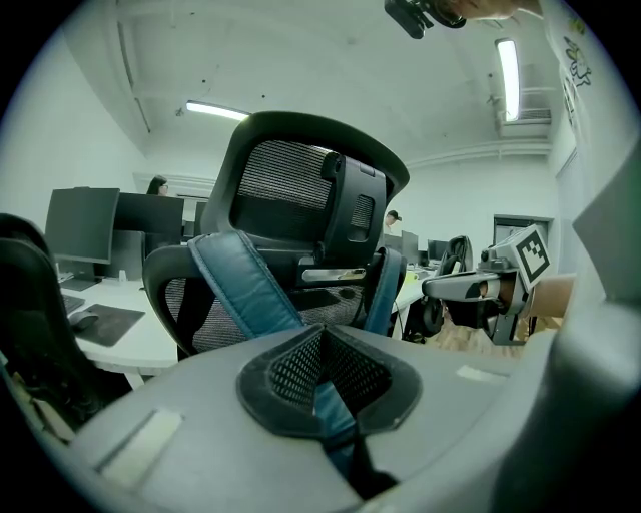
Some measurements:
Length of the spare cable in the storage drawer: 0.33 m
Q: From where this photo was taken, how far away is the spot at (235,161)? No need to be exact. Spell it out.
A: Sixteen centimetres
Q: The chair located at (301,200): more than 30 centimetres from the lens or not?
A: No
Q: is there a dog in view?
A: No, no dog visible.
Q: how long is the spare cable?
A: The spare cable is 0.33 m long.
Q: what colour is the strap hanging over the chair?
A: Blue
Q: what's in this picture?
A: A wide-angle view of an office with a mesh-backed chair that has a strap draped over it, desks with monitors, a couple of people in the background, and a hand-held device with a black-and-white marker on the right.
Q: What's the as-the-crow-flies distance from the chair located at (301,200) to the spot at (365,174)? No need to be exact. Spell it out.
A: Nine centimetres
